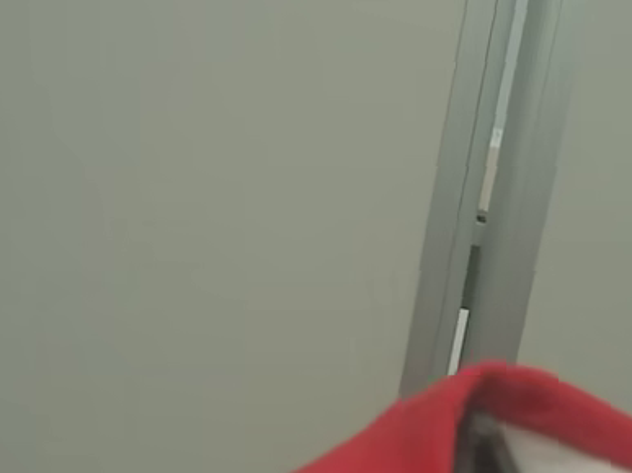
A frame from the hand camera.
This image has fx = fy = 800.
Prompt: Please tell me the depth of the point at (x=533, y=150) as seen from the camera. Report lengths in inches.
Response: Close to 20.3 inches.

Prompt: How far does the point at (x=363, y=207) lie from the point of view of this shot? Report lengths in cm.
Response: I'd say 49.9 centimeters.

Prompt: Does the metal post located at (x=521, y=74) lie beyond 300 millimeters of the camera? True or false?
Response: true

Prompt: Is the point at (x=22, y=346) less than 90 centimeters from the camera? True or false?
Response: true

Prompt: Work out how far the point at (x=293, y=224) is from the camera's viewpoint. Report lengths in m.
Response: Its depth is about 0.492 meters.

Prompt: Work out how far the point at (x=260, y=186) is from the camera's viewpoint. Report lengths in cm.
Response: Depth: 48.9 centimeters.

